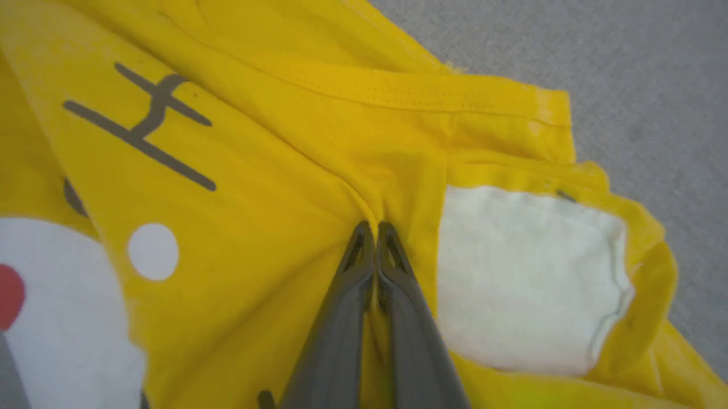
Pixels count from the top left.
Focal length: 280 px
Less than 9 cm between the lens and the spot at 644,47?
A) No
B) Yes
Answer: A) No
Give me the range from the camera to the spot at 659,43.
A) 20.3 cm
B) 11.9 cm
Answer: B) 11.9 cm
